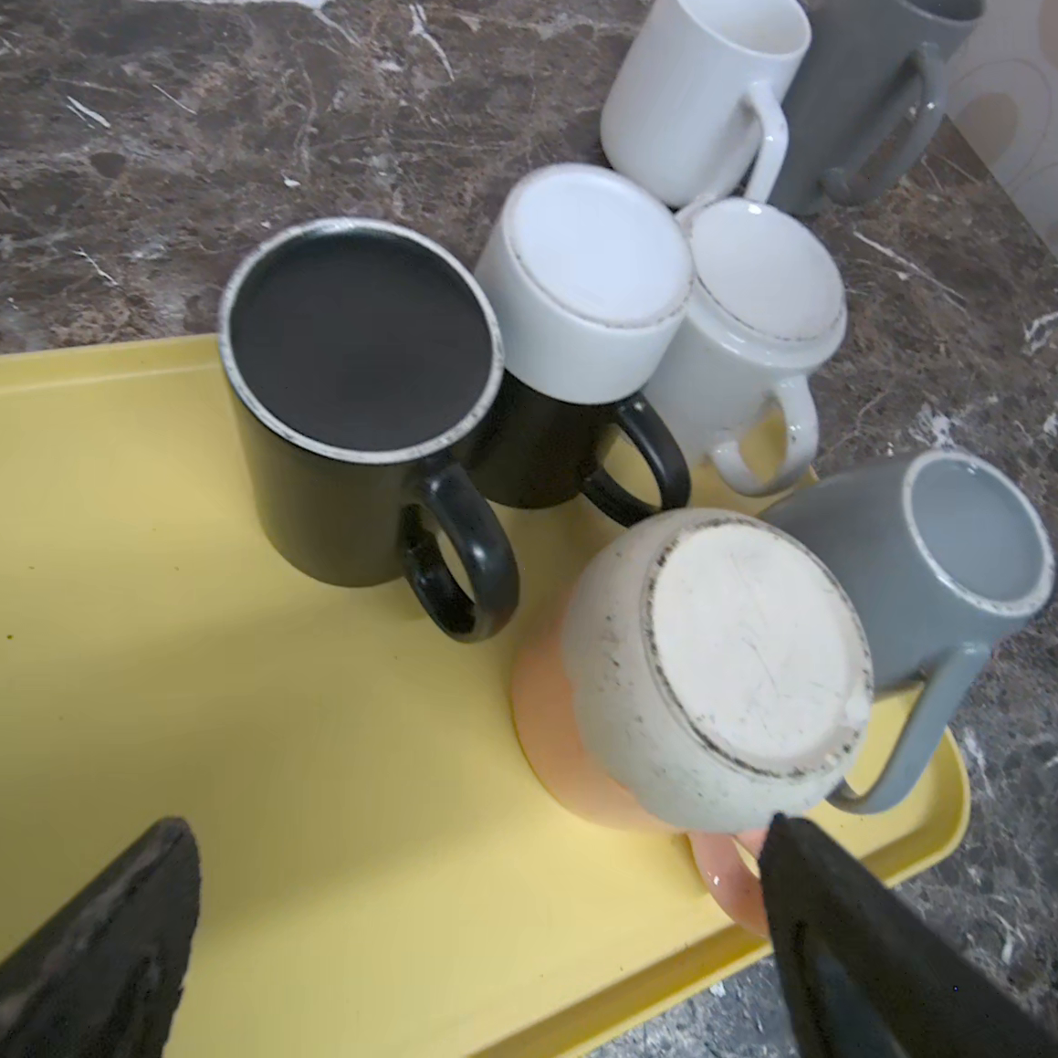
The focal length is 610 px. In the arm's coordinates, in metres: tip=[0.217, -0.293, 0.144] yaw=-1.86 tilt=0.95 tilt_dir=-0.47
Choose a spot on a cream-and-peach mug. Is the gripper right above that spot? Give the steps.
Cream-and-peach mug: pixel (740, 645)
Spot straight below the gripper: (382, 855)
Error right in the image: about 0.084 m
Error up in the image: about 0.047 m
Image right, in the arm's axes = (cos(yaw), sin(yaw)) = (cos(-1.86), sin(-1.86)) = (-0.285, -0.958)
Image up, in the arm's axes = (-sin(yaw), cos(yaw)) = (0.958, -0.285)
Move = error right * image right + error up * image up = 0.084 * (-0.285, -0.958) + 0.047 * (0.958, -0.285) = (0.021, -0.094) m
Target = tip + move = (0.217, -0.293) + (0.021, -0.094) = (0.238, -0.387) m
Distance to move = sqrt(0.021^2 + (-0.094)^2) = 0.096 m
Lined up (within 0.02 m)? 0.096 >= 0.02, so no
